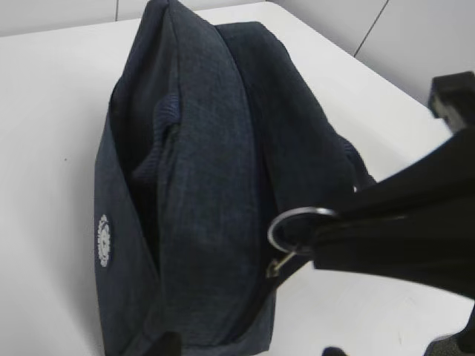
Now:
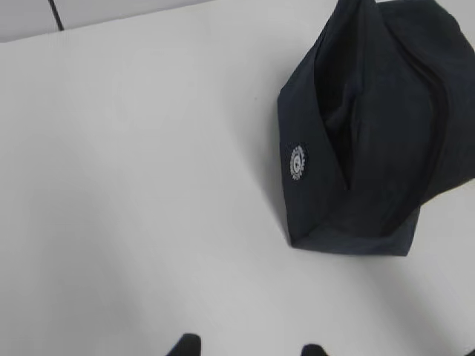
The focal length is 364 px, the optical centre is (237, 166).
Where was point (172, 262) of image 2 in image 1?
out of view
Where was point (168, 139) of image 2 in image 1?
out of view
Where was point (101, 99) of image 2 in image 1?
out of view
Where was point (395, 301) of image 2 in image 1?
out of view
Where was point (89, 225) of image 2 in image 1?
out of view
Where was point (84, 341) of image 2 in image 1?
out of view
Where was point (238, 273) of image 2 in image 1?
out of view
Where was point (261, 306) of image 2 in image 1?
out of view
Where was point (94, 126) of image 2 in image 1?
out of view
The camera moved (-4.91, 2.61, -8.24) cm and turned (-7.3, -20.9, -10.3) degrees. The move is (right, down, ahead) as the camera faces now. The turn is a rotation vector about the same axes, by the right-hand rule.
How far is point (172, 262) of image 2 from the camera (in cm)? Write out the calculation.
Same point in image 1: out of view, so can't triangulate
Depth ≈ 36.2 cm
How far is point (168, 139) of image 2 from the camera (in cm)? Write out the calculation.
Same point in image 1: out of view, so can't triangulate
Depth ≈ 43.7 cm
